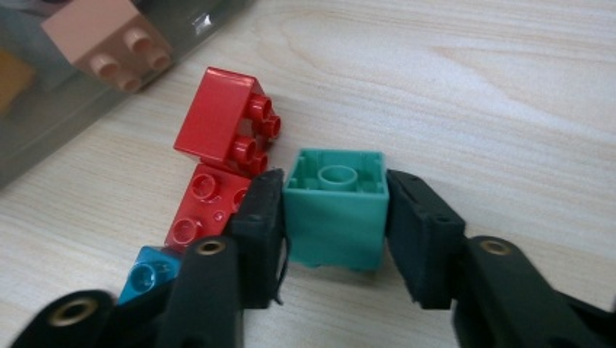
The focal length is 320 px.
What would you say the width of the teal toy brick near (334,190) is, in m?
0.028m
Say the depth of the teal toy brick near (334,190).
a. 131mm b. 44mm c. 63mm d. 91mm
d
